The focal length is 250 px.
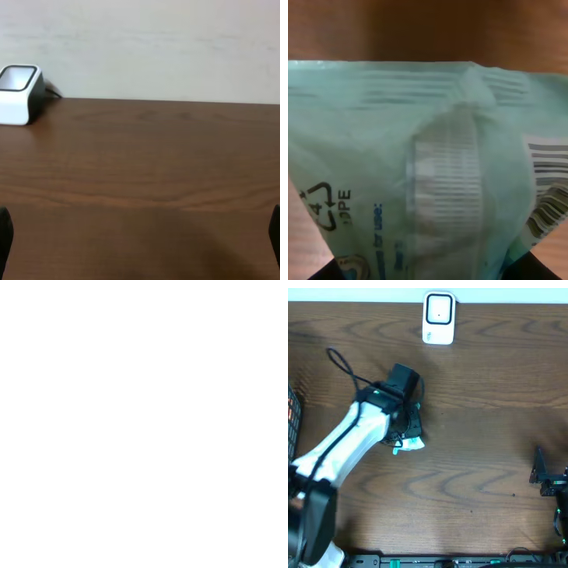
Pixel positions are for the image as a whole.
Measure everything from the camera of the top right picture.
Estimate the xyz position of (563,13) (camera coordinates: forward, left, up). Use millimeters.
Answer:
(139, -77, 72)

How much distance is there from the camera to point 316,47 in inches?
5.12

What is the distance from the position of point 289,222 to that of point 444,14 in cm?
15.4

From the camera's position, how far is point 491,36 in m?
0.139

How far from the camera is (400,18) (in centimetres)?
13.1

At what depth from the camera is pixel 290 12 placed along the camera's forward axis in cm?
12.4

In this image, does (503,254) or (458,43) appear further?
(458,43)

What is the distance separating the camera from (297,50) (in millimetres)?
129

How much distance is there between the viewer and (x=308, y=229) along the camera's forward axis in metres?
0.162

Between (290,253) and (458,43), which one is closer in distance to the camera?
(458,43)

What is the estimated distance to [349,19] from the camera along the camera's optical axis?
0.420 ft

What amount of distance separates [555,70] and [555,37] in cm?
1.9

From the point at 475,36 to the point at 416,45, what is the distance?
0.033m

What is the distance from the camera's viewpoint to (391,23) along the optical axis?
13.1 centimetres

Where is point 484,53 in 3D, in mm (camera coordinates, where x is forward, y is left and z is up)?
(141, -32, 49)

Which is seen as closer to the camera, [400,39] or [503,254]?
[503,254]
